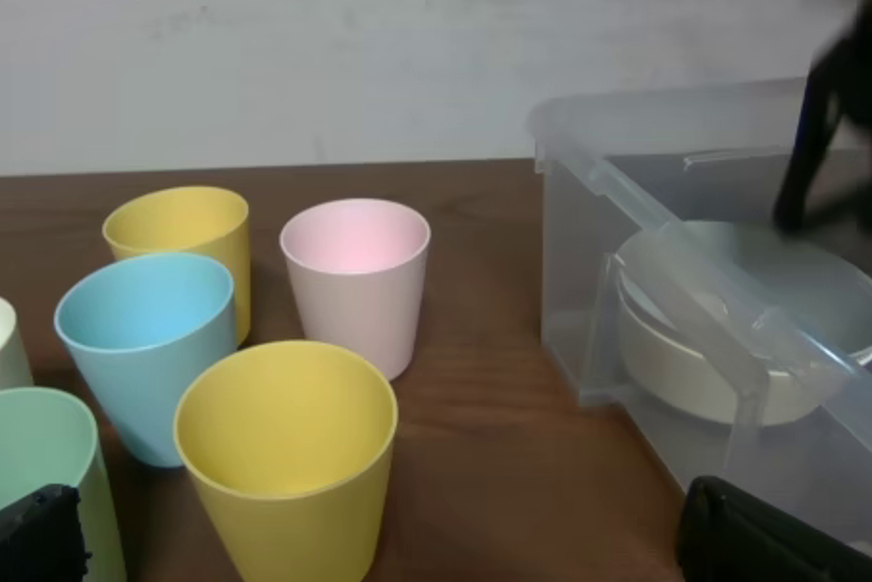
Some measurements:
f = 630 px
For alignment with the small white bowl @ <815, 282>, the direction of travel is right.
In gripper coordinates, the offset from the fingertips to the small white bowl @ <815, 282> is 0.220 meters right, 0.057 meters down and 0.206 meters forward.
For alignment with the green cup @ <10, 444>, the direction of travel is left.
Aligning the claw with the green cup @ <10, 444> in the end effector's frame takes 0.133 meters left and 0.081 meters down.
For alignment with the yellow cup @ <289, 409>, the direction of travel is left.
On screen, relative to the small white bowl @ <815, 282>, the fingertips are lower.
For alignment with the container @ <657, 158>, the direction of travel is right.
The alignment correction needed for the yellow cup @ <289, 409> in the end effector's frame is 0.031 meters left and 0.081 meters down.
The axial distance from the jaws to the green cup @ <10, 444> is 0.113 meters.
